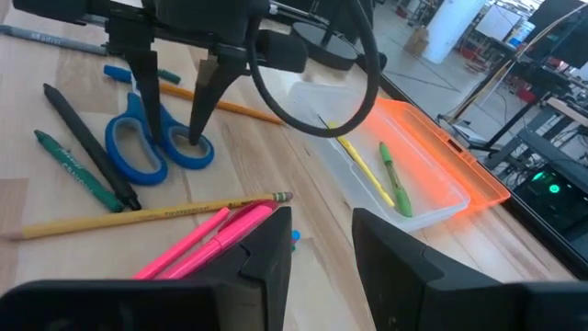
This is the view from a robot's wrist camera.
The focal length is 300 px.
### In which lateral direction, left or right, does the green marker at (390,175) sit relative to the gripper?
right

### how much further does the gripper need to advance to be level with the green marker at (390,175)
22.9 centimeters

